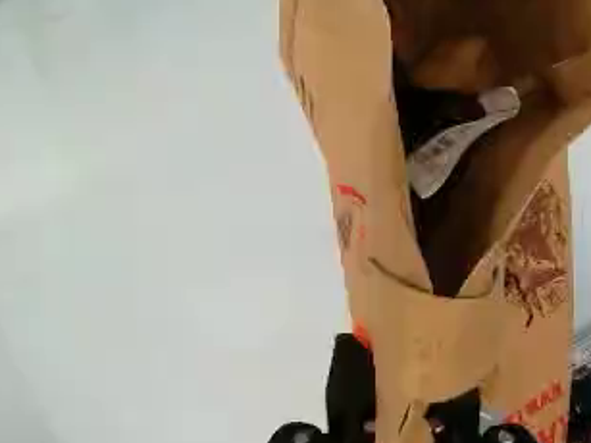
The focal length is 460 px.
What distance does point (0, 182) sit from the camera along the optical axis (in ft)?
3.650

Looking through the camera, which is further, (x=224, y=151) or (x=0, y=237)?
(x=0, y=237)

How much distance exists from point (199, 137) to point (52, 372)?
2.174ft

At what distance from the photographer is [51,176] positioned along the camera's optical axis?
1.060 metres

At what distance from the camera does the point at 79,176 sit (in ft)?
3.392

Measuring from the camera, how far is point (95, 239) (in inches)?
41.28

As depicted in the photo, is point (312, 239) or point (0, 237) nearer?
point (312, 239)

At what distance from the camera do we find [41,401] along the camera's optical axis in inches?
46.97

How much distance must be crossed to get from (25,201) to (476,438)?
1147 millimetres

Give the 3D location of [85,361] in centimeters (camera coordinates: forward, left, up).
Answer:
(112.1, 44.9, -31.1)

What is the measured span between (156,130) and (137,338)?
0.438m

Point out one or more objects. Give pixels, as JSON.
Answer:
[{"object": "pale slip", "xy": [461, 141]}]

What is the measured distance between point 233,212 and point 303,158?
0.574 feet

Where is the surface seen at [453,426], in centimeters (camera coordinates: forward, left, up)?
(12.2, -4.4, -5.9)

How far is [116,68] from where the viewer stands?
3.144ft

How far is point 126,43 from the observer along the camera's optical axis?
941 mm

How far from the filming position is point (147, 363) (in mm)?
1061

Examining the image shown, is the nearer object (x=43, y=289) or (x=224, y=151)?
(x=224, y=151)
